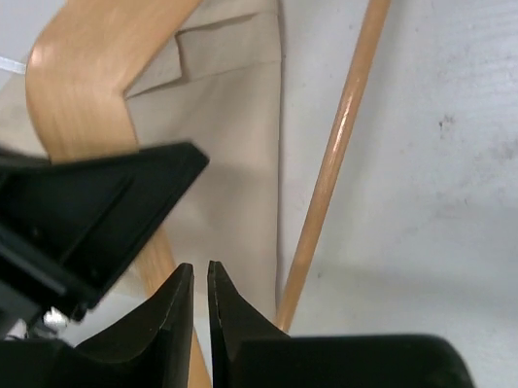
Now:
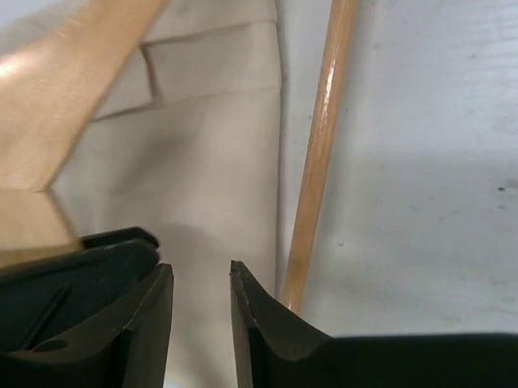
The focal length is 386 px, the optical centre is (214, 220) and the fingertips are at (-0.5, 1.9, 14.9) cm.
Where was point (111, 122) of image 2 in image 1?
[149, 95]
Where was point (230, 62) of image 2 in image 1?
[243, 46]
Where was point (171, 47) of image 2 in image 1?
[198, 34]
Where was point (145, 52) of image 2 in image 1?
[177, 38]
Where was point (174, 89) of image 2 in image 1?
[198, 68]
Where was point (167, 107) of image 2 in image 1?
[193, 82]
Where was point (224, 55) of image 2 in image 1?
[238, 41]
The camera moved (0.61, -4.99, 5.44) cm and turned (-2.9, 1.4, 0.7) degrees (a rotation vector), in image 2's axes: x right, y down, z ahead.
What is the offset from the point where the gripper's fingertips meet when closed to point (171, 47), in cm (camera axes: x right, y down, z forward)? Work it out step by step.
In image 1: (198, 34)
Lens distortion: small
Without the rotation = (198, 34) rotated by (2.9, -1.4, -0.7) degrees = (186, 9)
Disparity in y = 9 - 47 = -38 px
Pixels from centre = 9 - 220 = -211 px
Depth = (focal length * move down - pixels from centre * move ahead) / disparity = (386 * (-4.99) - (-211) * 5.44) / (-38) = (-1926.14 - (-1147.84)) / (-38) = -778.3 / (-38) = 20.5 cm
Right of the camera = (x - centre x) * depth / focal length = (171 - 214) * 20.5 / 386 = -2.3 cm
Down from the camera = (y - centre y) * depth / focal length = (47 - 220) * 20.5 / 386 = -9.2 cm
Offset = (right, down, depth) - fingertips = (-2.3, -9.2, 20.5) - (-0.5, 1.9, 14.9) = (-1.8, -11.1, 5.6) cm
Between the fingers? no
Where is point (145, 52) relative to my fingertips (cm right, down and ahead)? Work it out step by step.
In image 1: (177, 38)
Lens distortion: small
Without the rotation = (177, 38) rotated by (2.9, -1.4, -0.7) degrees = (164, 14)
Disparity in y = 14 - 52 = -38 px
Pixels from centre = 14 - 220 = -206 px
Depth = (focal length * move down - pixels from centre * move ahead) / disparity = (386 * (-4.99) - (-206) * 5.44) / (-38) = (-1926.14 - (-1120.64)) / (-38) = -805.5 / (-38) = 21.2 cm
Right of the camera ~ -3.9 cm
Down from the camera ~ -9.4 cm
Offset = (right, down, depth) - fingertips = (-3.9, -9.4, 21.2) - (-0.5, 1.9, 14.9) = (-3.4, -11.3, 6.3) cm
Between the fingers? no
